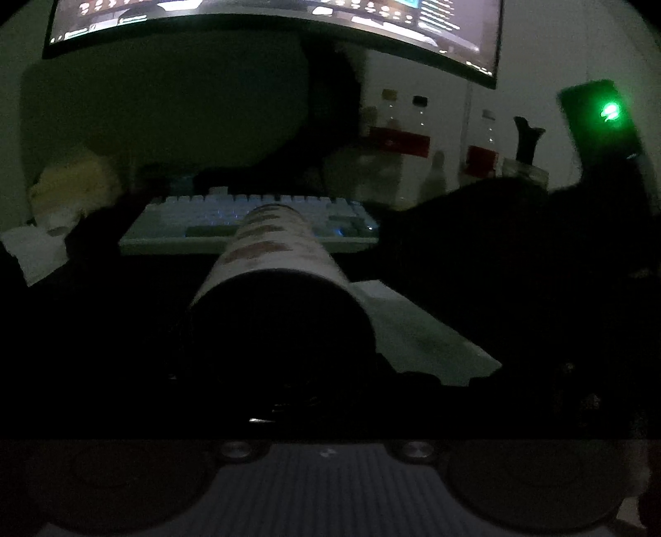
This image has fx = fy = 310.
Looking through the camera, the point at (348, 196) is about 581 mm away.
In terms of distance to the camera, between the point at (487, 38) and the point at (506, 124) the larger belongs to the point at (506, 124).
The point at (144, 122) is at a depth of 471 mm.
